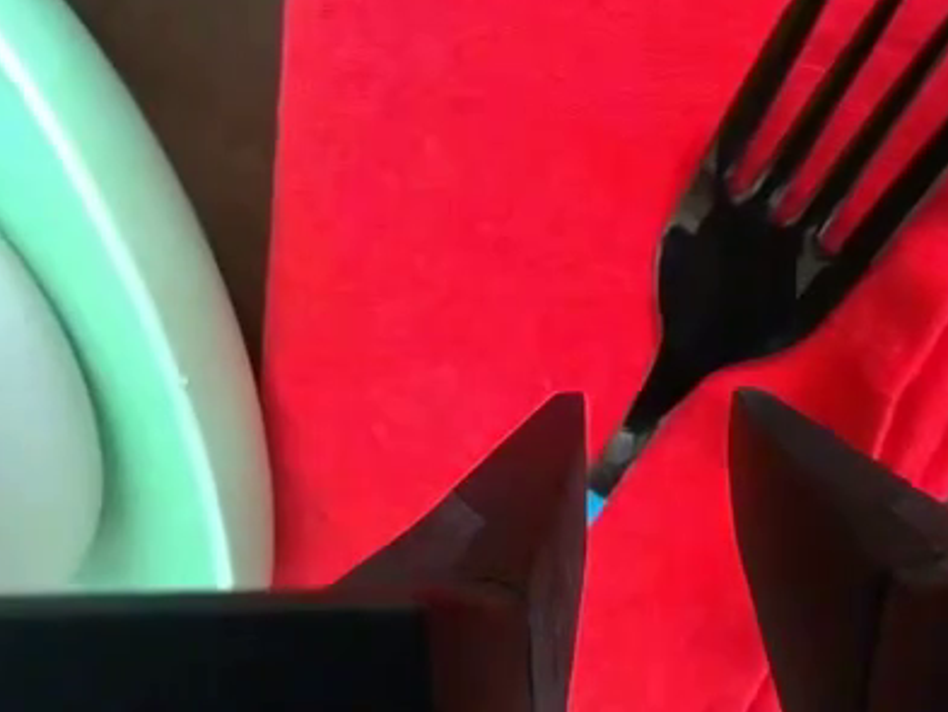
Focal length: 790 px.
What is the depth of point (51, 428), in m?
0.161
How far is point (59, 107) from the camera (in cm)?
11.4
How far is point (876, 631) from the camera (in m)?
0.061
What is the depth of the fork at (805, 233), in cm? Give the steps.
True size ≈ 2.6 cm
Opposite edges: (704, 157), (862, 276)
Apparent size = √((862 - 704)² + (276 - 157)²) = 198 px
Distance = focal length × true size / apparent size = 790 × 2.6 / 198 = 10.4 cm
